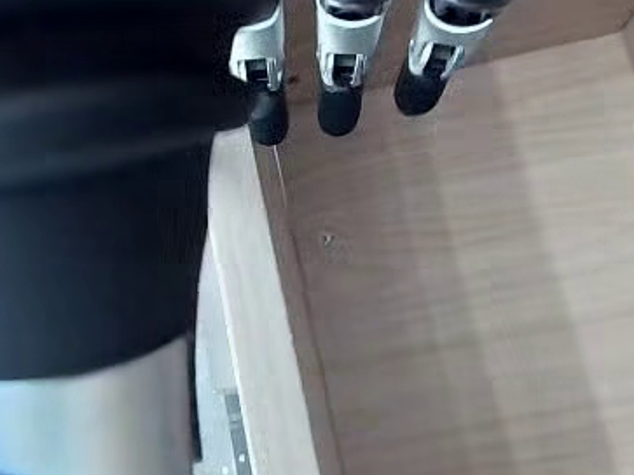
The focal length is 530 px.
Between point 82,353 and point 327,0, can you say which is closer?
point 82,353

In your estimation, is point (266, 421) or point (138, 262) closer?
point (138, 262)

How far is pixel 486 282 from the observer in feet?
1.310

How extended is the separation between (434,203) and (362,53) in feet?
0.863

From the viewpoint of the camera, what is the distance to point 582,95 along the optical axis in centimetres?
42.9

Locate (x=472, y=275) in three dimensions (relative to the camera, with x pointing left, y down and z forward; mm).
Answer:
(-112, 28, 400)

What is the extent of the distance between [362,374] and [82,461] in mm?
332

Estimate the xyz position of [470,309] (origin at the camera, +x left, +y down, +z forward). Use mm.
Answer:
(-110, 53, 396)

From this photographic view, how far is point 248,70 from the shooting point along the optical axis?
163 millimetres

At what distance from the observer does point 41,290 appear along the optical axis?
58 mm

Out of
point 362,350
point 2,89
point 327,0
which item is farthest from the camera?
point 362,350

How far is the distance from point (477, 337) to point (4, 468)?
0.366 meters

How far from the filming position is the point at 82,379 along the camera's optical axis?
0.062m

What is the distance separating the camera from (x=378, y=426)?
1.230 feet

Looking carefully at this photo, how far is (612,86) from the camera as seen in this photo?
0.430 meters

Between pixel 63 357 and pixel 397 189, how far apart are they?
1.195ft

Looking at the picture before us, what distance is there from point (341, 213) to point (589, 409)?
21.9cm

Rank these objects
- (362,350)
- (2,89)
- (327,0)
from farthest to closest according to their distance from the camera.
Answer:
1. (362,350)
2. (327,0)
3. (2,89)

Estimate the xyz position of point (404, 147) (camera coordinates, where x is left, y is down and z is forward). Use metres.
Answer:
(-0.066, -0.069, 0.416)

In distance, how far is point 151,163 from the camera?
0.058 meters

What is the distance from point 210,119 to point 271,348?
3.94 inches

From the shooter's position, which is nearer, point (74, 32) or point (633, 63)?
point (74, 32)

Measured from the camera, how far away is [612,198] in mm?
414
